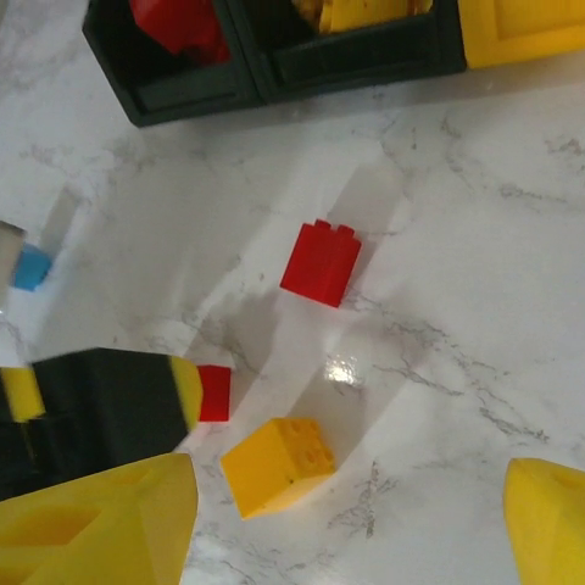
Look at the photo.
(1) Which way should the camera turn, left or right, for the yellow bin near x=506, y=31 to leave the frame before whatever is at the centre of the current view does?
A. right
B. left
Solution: B
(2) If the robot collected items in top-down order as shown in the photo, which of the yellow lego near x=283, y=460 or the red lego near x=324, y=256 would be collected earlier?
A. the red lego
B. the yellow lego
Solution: A
